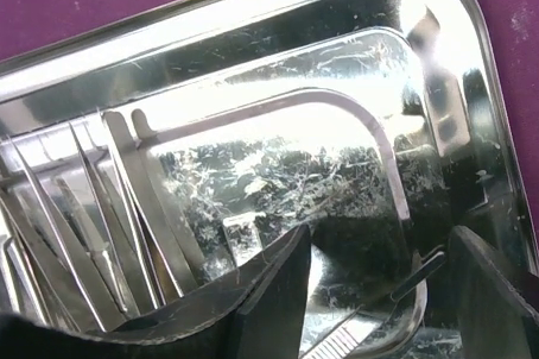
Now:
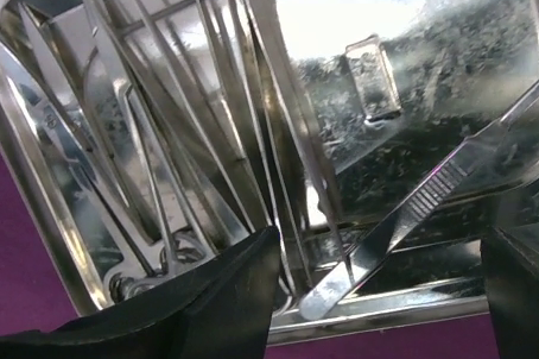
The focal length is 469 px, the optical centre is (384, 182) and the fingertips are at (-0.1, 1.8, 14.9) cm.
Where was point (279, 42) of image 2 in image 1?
[162, 209]
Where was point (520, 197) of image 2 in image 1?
out of view
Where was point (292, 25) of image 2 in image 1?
[175, 195]
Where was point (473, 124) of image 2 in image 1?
[340, 296]
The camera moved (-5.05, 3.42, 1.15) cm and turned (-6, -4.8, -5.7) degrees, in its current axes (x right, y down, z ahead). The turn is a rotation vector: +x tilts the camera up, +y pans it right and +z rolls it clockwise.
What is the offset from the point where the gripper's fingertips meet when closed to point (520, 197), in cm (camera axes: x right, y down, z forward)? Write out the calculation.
Match in image 1: out of view, so can't triangulate
Estimated depth ≈ 15.2 cm
Right of the camera = (x − centre x) × depth / focal length = (520 − 384) × 15.2 / 469 = 4.4 cm
Down from the camera = (y − centre y) × depth / focal length = (197 − 182) × 15.2 / 469 = 0.5 cm
From the fingertips = (right, down, depth) − fingertips = (4.4, 0.5, 15.2) − (-0.1, 1.8, 14.9) = (4.5, -1.3, 0.3) cm
If I closed now, would that point be between the fingertips? maybe
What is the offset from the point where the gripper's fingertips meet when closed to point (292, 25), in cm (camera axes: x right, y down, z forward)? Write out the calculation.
Match in image 1: (175, 195)
Lens distortion: small
With the camera's turn undone = (175, 195) rotated by (6, 4.8, 5.7) degrees = (222, 128)
Disparity in y = 128 − 25 = 103 px
Pixels from centre = 128 − 182 = -54 px
Depth = (focal length × move down − pixels from centre × move ahead) / disparity = (469 × 3.42 − (-54) × 1.15) / 103 = (1603.98 − (-62.1)) / 103 = 1666.08 / 103 = 16.2 cm
Right of the camera = (x − centre x) × depth / focal length = (292 − 384) × 16.2 / 469 = -3.2 cm
Down from the camera = (y − centre y) × depth / focal length = (25 − 182) × 16.2 / 469 = -5.4 cm
From the fingertips = (right, down, depth) − fingertips = (-3.2, -5.4, 16.2) − (-0.1, 1.8, 14.9) = (-3.1, -7.2, 1.3) cm
If I closed now, would that point be between the fingertips? no
